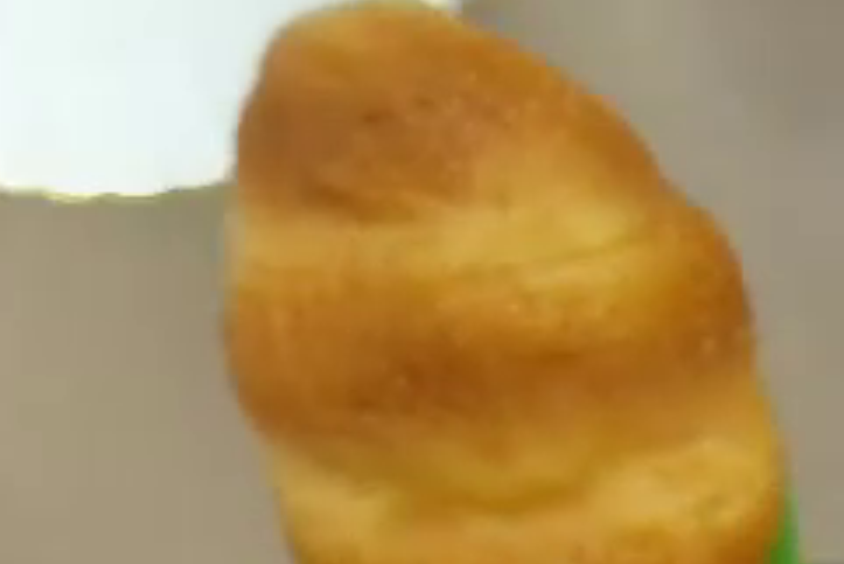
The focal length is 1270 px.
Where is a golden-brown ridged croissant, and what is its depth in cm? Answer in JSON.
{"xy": [492, 502], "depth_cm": 10.0}
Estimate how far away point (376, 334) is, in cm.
9.8
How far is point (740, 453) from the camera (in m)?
0.106
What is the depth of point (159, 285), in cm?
36.3
